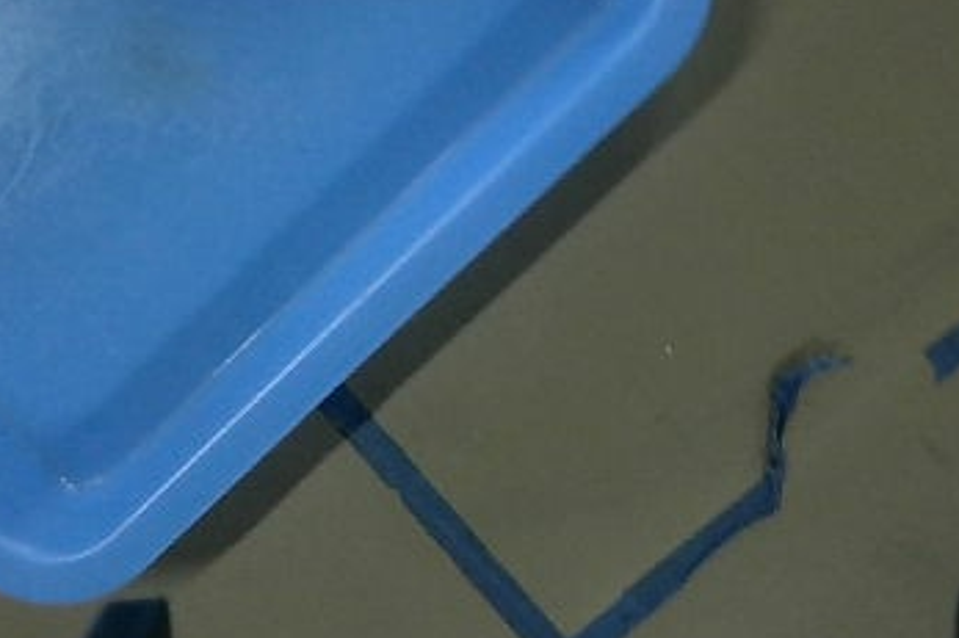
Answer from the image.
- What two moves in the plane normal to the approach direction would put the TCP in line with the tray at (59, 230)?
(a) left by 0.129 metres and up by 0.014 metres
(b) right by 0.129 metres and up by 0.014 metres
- (a)
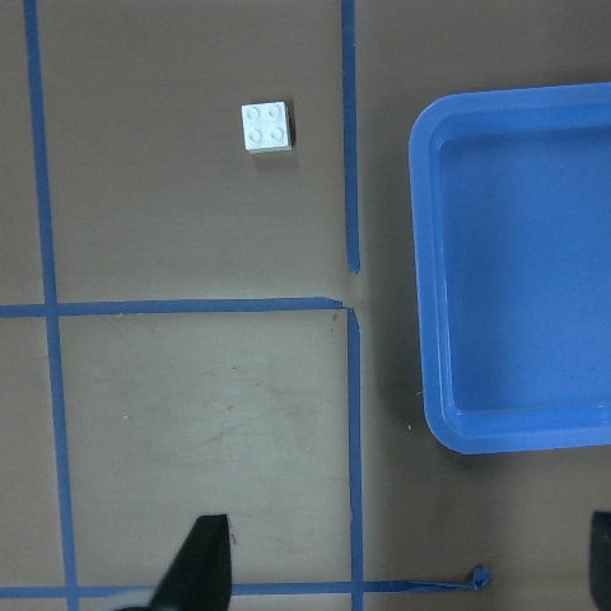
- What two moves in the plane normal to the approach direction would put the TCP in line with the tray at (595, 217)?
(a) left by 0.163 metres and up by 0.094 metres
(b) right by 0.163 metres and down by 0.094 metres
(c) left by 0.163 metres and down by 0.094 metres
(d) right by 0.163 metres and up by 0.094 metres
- (d)
